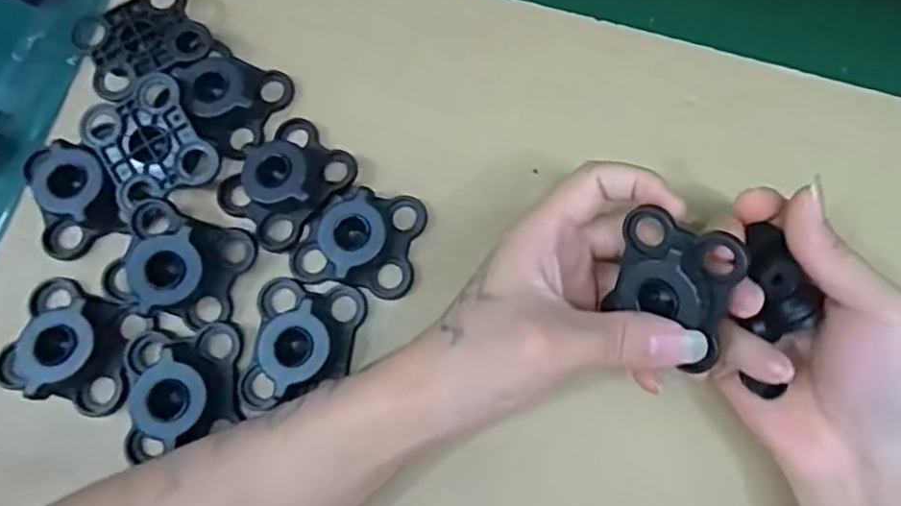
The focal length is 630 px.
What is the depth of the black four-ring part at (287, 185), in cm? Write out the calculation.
Edges: (349, 154), (260, 245)
True size: about 6.2 cm
Size in pixels = sqrt((349 - 260)^2 + (245 - 154)^2) = 127 px
Depth = focal length * true size / size in pixels = 630 * 6.2 / 127 = 30.8 cm
